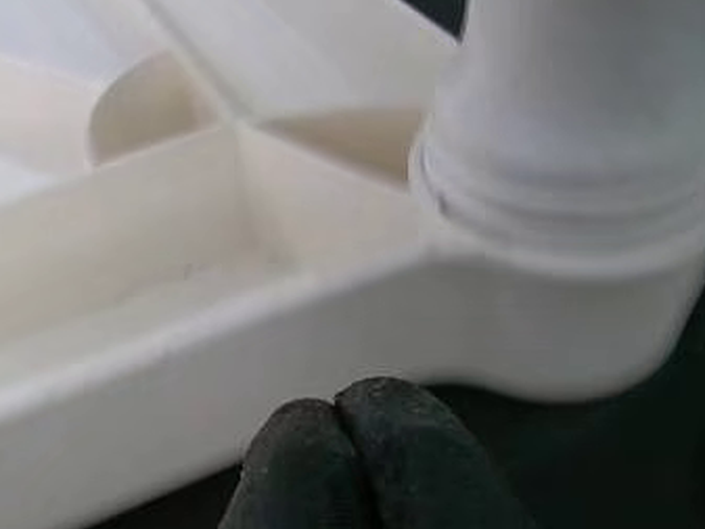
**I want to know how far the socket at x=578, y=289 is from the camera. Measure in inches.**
5.7

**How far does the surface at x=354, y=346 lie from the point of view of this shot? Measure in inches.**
5.6

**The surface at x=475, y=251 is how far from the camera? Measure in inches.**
5.6

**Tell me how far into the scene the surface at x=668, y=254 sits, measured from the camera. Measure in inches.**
5.7

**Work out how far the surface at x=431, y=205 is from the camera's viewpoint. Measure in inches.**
5.8

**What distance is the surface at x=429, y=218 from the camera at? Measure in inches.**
5.8

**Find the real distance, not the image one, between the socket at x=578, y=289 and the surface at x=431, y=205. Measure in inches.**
1.1

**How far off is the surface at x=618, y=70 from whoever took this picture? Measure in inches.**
5.0

